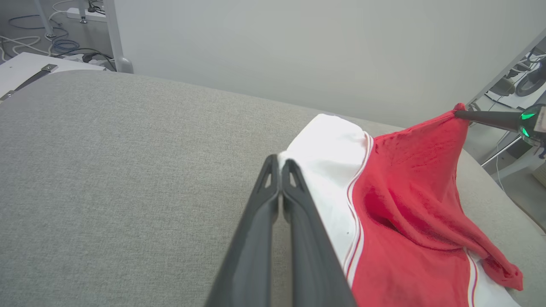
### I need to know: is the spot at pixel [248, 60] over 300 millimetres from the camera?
Yes.

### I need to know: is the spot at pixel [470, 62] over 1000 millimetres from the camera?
No.

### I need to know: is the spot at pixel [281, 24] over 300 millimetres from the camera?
Yes.

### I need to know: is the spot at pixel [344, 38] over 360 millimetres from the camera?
Yes.

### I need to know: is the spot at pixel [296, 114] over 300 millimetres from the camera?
Yes.

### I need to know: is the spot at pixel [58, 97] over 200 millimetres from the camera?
Yes.

